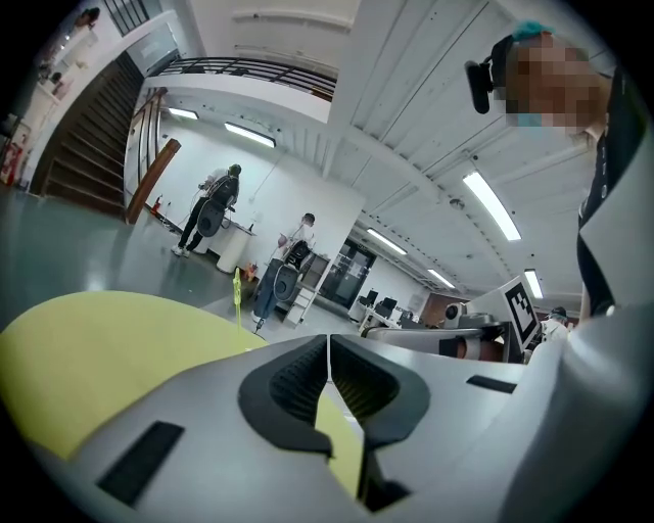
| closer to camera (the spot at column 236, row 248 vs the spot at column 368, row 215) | the spot at column 236, row 248 |
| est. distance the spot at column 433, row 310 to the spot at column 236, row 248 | 19.3 feet |
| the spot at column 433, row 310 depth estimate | 14.9 feet |
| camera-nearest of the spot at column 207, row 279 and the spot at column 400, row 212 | the spot at column 207, row 279 |
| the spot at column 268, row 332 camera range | 5.9 feet |
